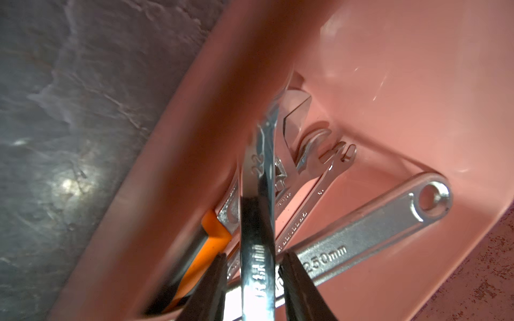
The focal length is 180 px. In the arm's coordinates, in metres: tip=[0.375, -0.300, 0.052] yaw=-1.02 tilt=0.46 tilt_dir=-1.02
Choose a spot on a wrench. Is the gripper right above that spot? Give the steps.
Wrench: at (341, 163)
Spot straight below the gripper: (255, 260)
Gap right in the picture ≈ 0.090 m
Gap up in the picture ≈ 0.020 m
Picture right, in the arm's axes = (cos(yaw), sin(yaw)) = (cos(-1.02), sin(-1.02)) = (0.523, -0.852)
Picture up, in the arm's axes = (-sin(yaw), cos(yaw)) = (0.852, 0.523)
Move = gap right × picture right + gap up × picture up = 0.090 × (0.523, -0.852) + 0.020 × (0.852, 0.523) = (0.064, -0.066) m
New position = tip + move = (0.375, -0.300) + (0.064, -0.066) = (0.439, -0.366) m
Distance to move = √(0.064² + (-0.066)²) = 0.092 m
Lined up (within 0.02 m)? 0.092 ≥ 0.02, so no
